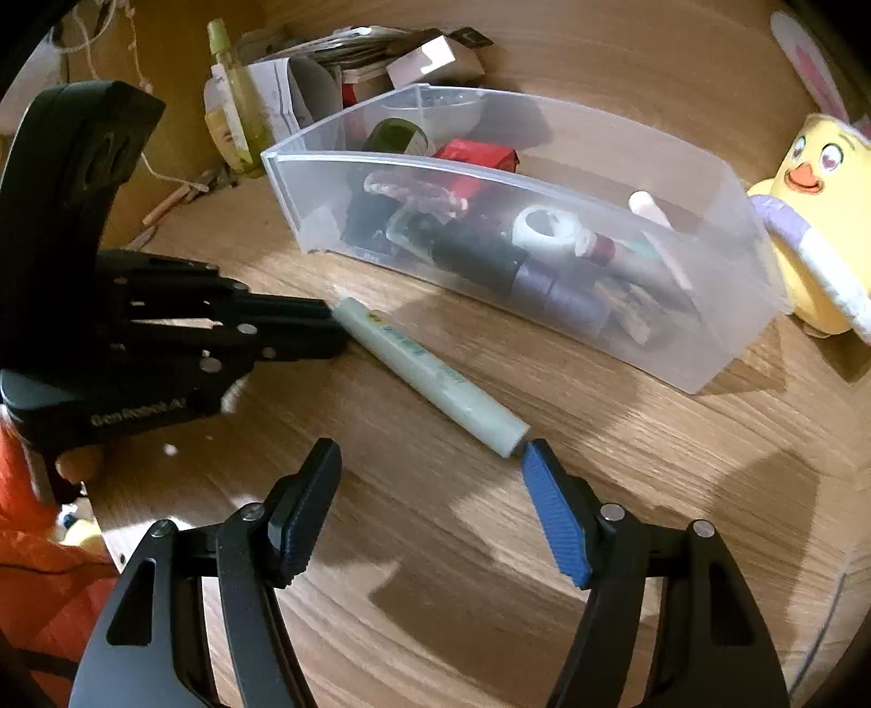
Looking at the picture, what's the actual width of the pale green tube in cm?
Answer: ~1.6 cm
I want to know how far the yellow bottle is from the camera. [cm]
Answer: ~23.7 cm
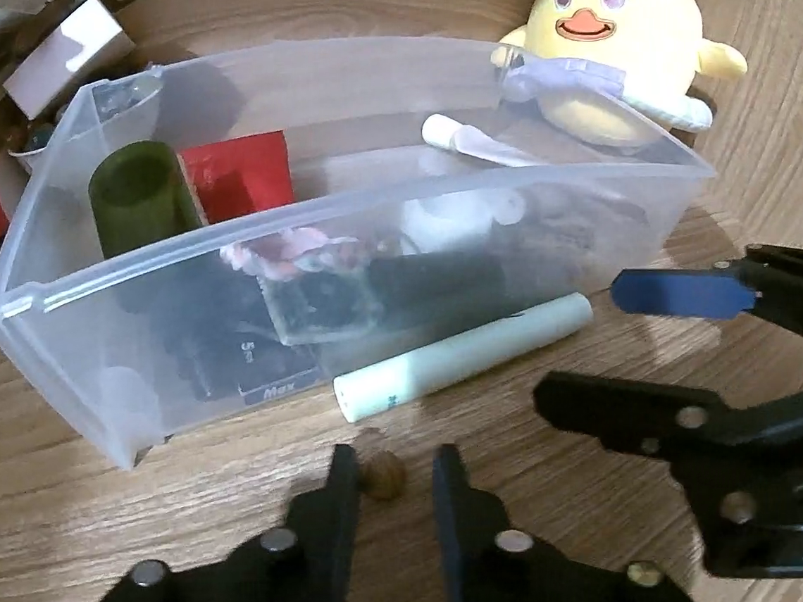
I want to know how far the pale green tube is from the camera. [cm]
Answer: ~14.4 cm
